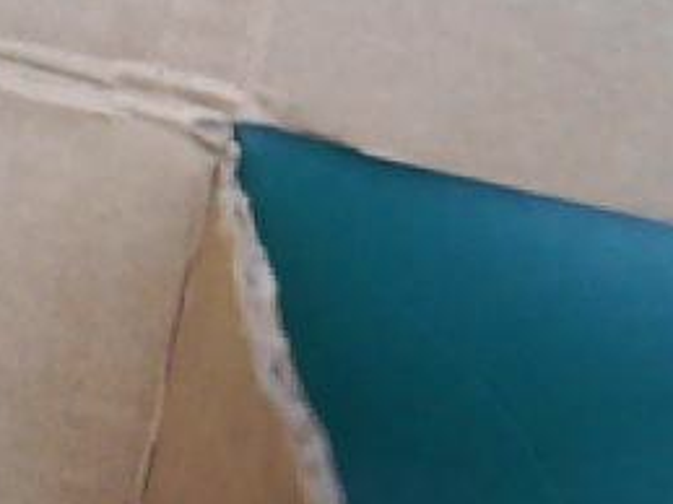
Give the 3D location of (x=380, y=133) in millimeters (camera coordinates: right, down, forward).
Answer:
(5, -13, 149)

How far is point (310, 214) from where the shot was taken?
0.497 ft

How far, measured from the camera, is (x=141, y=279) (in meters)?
0.153

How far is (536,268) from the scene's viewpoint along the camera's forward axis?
0.153 m

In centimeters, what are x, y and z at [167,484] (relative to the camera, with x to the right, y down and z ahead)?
(-2.0, 2.8, 15.1)

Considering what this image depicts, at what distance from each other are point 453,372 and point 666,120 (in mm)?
36

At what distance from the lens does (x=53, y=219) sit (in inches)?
5.96

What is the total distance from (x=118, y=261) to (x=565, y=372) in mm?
54

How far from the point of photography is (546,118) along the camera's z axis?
148 millimetres

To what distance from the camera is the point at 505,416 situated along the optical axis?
0.512ft

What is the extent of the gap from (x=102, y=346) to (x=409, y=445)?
0.039 metres

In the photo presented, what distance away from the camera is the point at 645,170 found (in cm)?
15.0

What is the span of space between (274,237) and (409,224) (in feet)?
0.051

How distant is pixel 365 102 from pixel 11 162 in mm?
42

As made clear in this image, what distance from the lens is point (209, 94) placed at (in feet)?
0.486

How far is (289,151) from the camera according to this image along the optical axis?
15.0cm

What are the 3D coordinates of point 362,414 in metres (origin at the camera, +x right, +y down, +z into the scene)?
(0.003, 0.020, 0.156)

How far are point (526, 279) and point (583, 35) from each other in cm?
2.8
